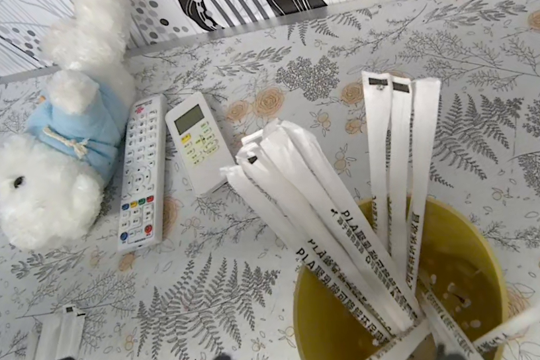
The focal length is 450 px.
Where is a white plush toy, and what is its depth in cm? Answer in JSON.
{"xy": [53, 165], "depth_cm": 46.6}
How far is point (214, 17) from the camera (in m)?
0.63
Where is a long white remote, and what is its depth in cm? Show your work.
Position in the image: (141, 173)
Edges: (140, 246), (143, 99)
Apparent span = √((143 − 140)² + (246 − 99)²) = 147 px
True span ≈ 17.5 cm
Depth = focal length × true span ÷ apparent span = 450 × 17.5 ÷ 147 = 53.6 cm
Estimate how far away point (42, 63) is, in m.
0.73
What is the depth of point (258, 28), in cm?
62.3
